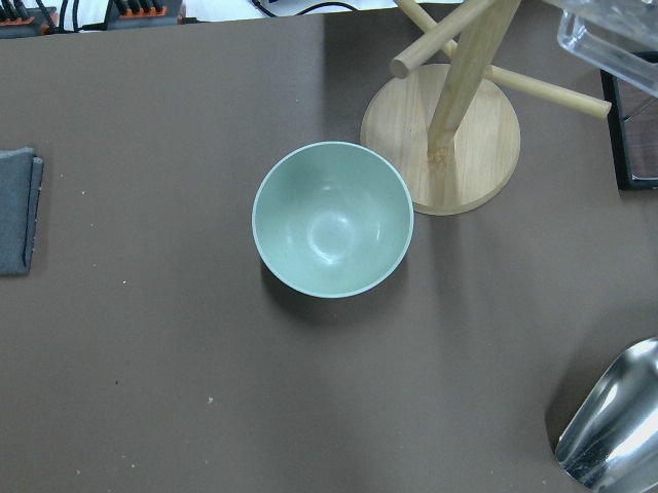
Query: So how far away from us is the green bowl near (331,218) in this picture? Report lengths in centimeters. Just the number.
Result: 44.1
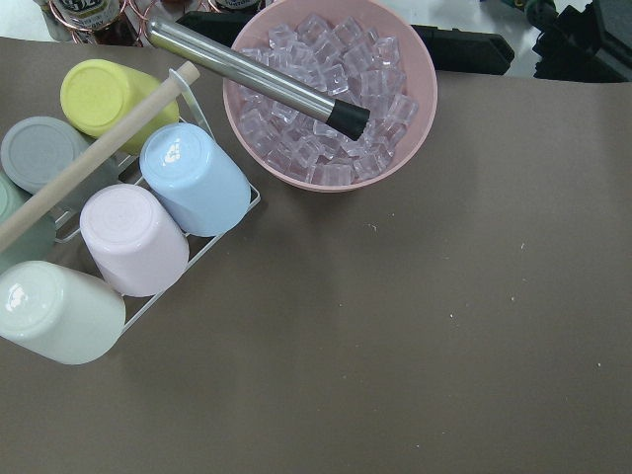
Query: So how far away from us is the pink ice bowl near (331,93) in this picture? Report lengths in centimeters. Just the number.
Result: 45.7
